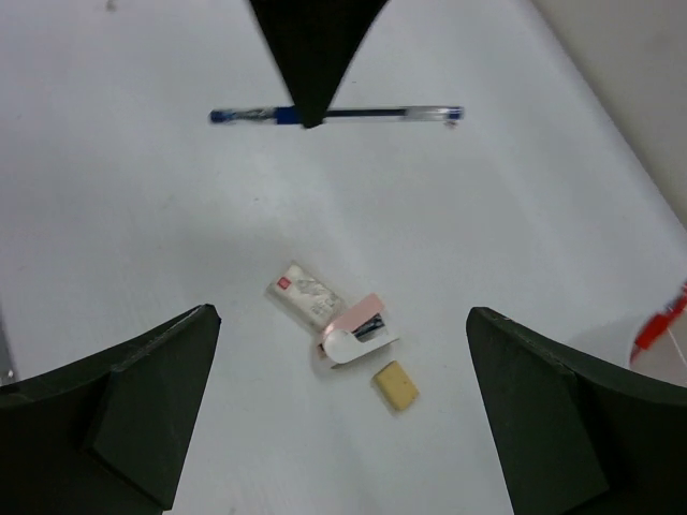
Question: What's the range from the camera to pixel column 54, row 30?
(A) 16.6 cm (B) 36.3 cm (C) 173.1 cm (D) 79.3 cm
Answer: (B)

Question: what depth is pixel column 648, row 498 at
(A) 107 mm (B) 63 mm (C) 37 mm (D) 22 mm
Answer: (B)

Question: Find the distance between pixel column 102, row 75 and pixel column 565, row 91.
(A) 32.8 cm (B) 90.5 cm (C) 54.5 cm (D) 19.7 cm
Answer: (C)

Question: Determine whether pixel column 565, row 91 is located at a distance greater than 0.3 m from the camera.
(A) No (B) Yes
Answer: (B)

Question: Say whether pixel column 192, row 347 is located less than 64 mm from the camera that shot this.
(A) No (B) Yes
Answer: (A)

